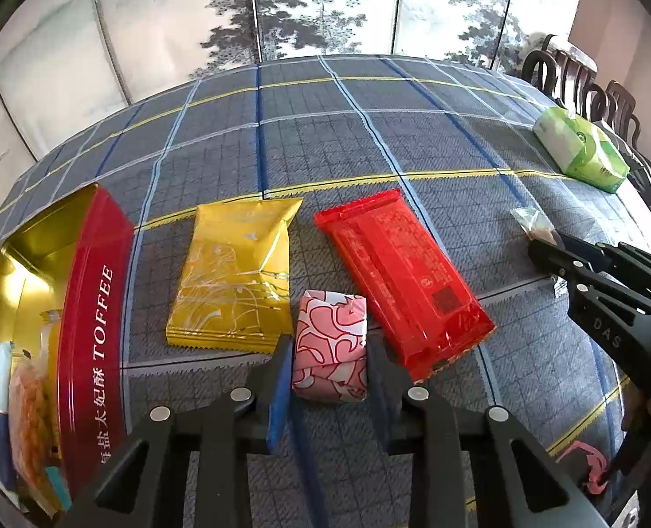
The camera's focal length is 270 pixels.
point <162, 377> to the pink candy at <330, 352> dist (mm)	97
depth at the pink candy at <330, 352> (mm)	106
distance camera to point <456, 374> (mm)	122
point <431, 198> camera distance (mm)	185
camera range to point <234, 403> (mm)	71
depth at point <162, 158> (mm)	225
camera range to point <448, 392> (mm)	117
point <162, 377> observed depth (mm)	121
